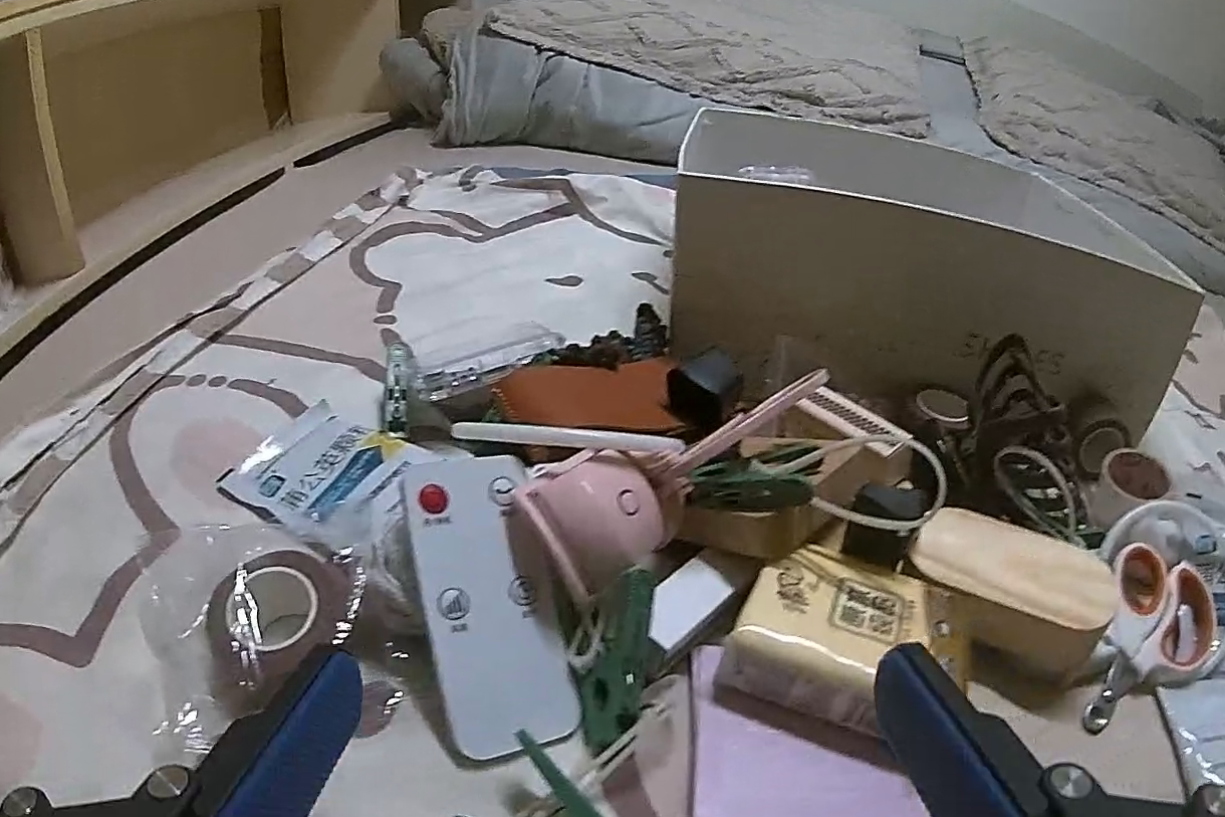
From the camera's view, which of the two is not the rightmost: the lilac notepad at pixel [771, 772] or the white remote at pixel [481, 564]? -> the white remote
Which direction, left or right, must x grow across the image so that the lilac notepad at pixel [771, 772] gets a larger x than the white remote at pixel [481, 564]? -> right
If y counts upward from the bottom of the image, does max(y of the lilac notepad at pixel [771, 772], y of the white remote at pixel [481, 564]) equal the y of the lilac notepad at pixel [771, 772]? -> no
